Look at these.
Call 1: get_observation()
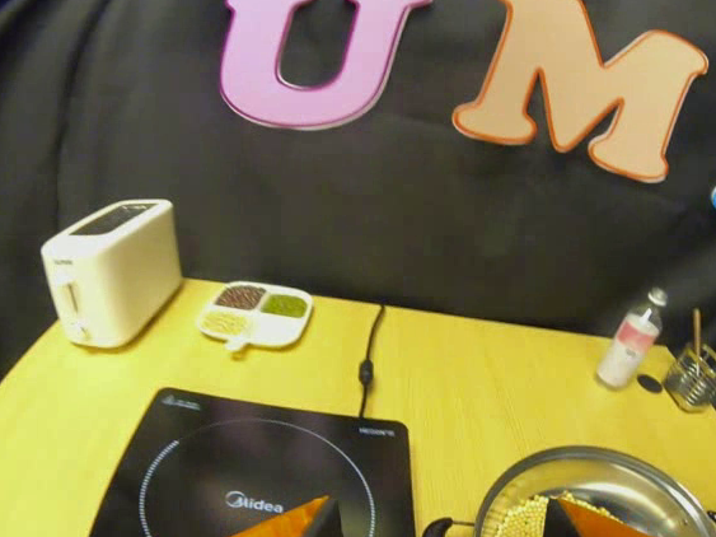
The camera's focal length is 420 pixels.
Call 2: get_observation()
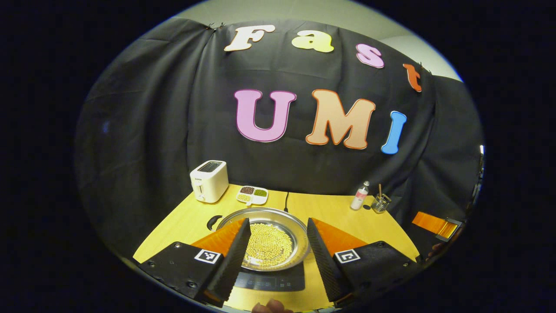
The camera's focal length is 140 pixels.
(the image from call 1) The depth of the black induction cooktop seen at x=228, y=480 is 26.2 cm.
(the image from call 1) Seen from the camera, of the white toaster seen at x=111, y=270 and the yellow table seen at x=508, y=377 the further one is the yellow table.
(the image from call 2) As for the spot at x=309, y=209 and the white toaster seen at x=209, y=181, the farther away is the spot at x=309, y=209.
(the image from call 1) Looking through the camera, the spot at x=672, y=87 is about 42.9 cm away.
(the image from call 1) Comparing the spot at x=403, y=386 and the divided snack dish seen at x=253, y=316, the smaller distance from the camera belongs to the spot at x=403, y=386.
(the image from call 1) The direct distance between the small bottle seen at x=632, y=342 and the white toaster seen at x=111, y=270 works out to 69.2 cm.
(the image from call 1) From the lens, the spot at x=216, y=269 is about 64.8 cm away.
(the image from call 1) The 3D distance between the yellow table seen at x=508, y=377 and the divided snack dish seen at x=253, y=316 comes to 37.5 cm.
